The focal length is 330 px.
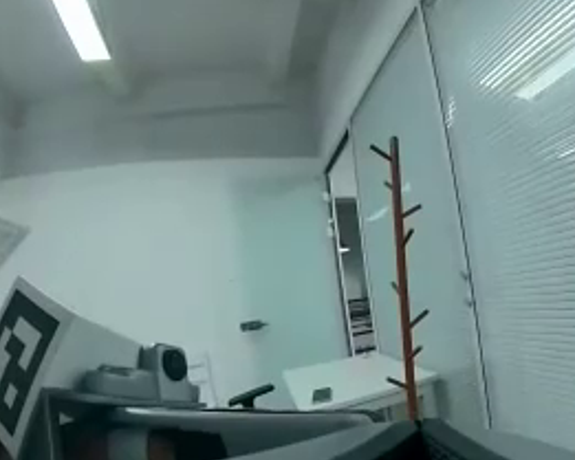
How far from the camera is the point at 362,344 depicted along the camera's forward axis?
10.077 ft

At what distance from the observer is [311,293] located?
10.456 ft

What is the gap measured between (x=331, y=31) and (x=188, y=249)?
236.1 cm

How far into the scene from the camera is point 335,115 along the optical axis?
279.1cm

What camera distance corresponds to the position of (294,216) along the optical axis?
11.085ft

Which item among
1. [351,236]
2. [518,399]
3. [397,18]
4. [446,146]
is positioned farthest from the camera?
[351,236]

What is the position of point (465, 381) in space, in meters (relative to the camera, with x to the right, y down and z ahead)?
(0.633, 0.581, 1.041)

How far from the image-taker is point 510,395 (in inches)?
31.28

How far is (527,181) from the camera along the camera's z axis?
0.74 metres

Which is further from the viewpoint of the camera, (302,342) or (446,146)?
(302,342)

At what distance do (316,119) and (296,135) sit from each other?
0.875 feet

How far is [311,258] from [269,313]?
650 millimetres

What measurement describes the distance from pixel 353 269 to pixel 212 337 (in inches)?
57.25

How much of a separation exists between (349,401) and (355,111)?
1.92 metres

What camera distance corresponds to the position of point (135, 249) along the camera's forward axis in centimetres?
326.4

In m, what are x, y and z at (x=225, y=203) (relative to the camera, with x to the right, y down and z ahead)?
(-0.589, -0.251, 3.388)

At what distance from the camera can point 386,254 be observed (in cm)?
188.5

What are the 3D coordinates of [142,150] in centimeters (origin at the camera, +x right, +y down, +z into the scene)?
(-145.9, -77.4, 347.7)

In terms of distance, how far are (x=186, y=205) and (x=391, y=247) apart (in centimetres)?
220.2

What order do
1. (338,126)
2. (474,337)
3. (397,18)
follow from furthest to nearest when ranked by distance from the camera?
(338,126), (397,18), (474,337)

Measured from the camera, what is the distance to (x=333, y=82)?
2.84m

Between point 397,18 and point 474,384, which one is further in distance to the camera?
point 397,18
